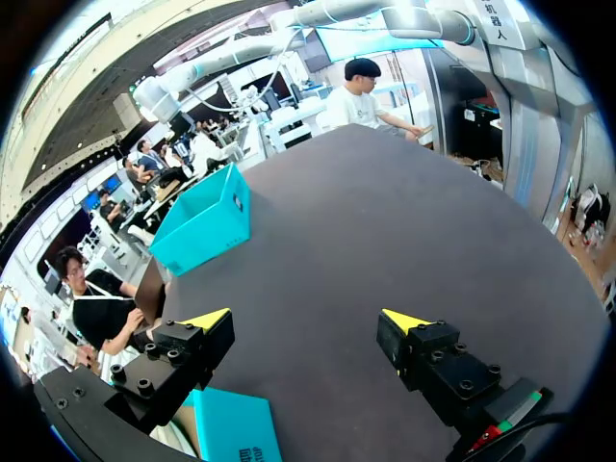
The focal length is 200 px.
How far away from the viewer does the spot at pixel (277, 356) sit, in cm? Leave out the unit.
28.8
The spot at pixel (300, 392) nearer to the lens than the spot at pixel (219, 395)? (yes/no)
No
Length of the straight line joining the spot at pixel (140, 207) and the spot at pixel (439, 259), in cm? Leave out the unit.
354.5
